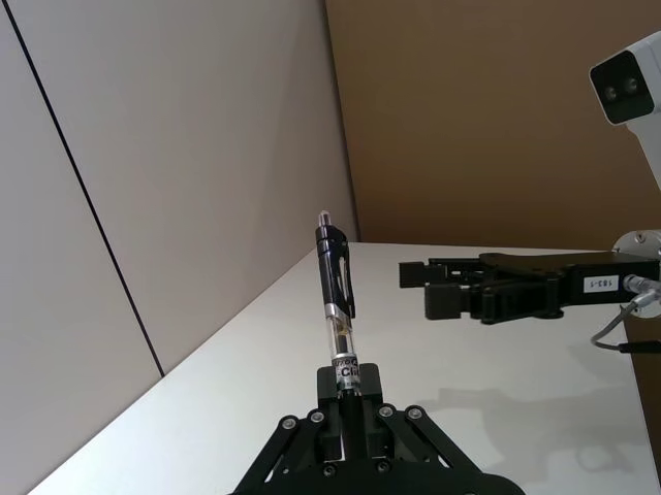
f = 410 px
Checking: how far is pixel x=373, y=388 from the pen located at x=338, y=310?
They're about 38 mm apart.
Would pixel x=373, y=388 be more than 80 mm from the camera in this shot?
Yes.
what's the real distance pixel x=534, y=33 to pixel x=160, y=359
724 mm or so.
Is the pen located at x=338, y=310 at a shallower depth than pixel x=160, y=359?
Yes.
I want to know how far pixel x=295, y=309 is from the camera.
The depth is 618 mm.
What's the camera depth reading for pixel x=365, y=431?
Maybe 159 mm.
